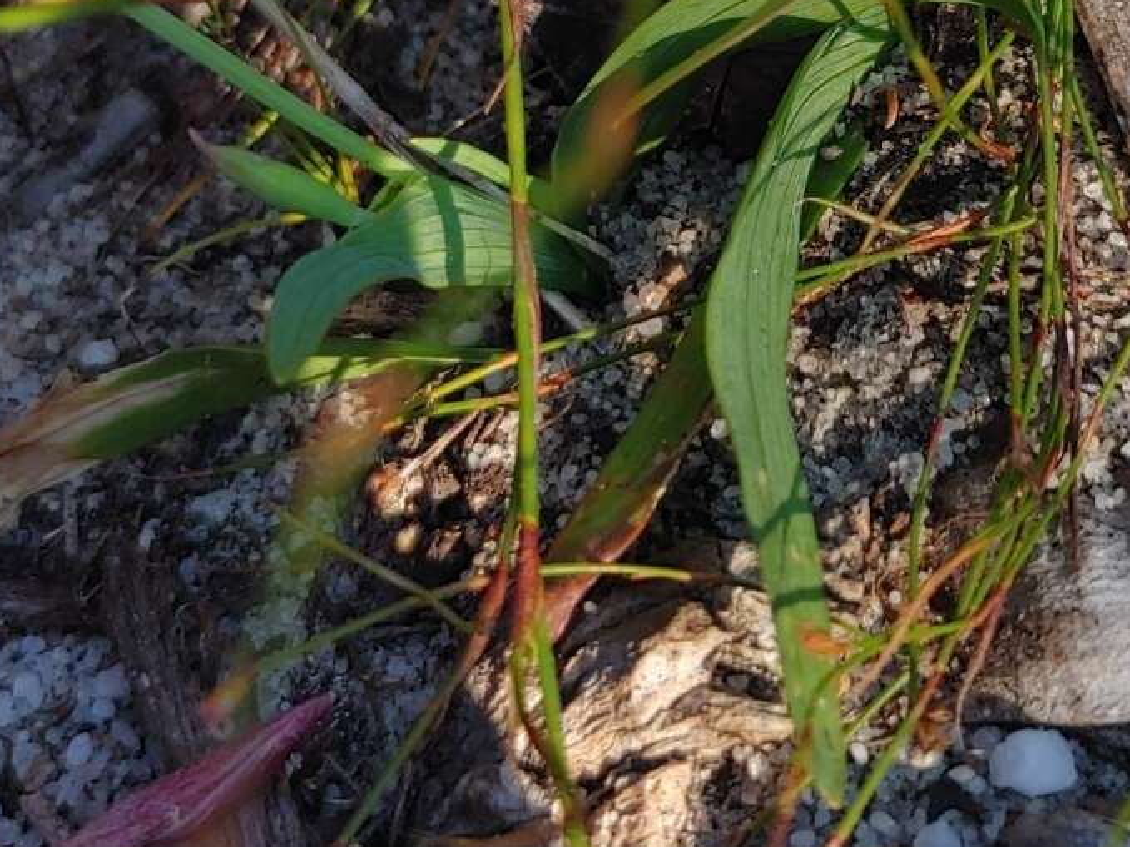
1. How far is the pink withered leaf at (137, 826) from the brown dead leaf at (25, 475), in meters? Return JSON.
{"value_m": 0.021}
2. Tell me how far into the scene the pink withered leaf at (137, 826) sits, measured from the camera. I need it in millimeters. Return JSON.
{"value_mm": 149}
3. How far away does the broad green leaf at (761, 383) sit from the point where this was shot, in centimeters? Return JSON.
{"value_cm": 13.9}
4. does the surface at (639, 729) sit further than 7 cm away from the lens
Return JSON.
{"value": true}
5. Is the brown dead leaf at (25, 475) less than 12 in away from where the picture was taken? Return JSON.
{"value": true}
